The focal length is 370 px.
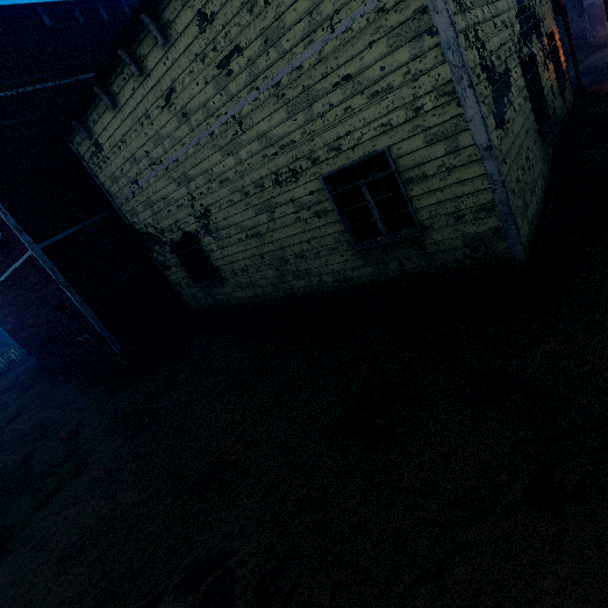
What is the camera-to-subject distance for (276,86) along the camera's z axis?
5.86 meters

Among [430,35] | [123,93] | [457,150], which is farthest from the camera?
[123,93]

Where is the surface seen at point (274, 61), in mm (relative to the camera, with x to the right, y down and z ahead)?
(-432, -3799, 5595)

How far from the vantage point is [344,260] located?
736cm

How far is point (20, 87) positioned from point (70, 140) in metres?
2.68

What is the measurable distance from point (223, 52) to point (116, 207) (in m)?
6.66

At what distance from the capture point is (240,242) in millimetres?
8864

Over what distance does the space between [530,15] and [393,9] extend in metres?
5.82

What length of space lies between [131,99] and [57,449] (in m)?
9.73

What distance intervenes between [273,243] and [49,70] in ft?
32.3

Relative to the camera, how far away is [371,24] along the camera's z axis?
460 centimetres

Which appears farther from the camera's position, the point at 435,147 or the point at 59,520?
the point at 59,520

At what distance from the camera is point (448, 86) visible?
455 centimetres

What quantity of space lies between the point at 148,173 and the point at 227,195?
8.48 feet

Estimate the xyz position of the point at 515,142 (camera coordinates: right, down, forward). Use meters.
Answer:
(3.40, -2.60, 5.68)

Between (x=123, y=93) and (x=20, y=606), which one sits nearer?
(x=20, y=606)

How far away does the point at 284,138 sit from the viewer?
252 inches

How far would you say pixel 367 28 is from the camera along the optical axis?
15.2ft

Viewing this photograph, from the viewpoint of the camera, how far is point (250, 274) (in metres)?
9.46

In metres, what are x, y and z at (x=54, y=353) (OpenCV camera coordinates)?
(-12.16, 2.34, 18.84)

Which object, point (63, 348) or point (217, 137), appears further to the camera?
point (63, 348)

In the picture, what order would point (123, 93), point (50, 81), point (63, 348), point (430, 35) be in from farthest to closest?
point (63, 348) → point (50, 81) → point (123, 93) → point (430, 35)

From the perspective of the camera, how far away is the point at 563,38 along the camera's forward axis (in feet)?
77.7
